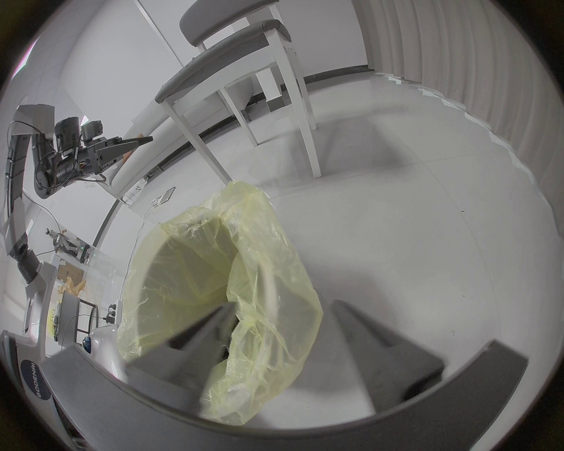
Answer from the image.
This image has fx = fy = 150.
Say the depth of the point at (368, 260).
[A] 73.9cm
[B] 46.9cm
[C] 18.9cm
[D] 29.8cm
[D] 29.8cm
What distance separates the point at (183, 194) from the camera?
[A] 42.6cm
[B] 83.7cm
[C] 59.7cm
[B] 83.7cm
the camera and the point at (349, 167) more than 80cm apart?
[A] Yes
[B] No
[B] No
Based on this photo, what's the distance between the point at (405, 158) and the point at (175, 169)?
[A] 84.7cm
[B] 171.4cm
[B] 171.4cm
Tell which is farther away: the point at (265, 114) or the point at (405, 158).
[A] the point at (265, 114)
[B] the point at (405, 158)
[A] the point at (265, 114)
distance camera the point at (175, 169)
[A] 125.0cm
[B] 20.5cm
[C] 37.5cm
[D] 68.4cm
[A] 125.0cm
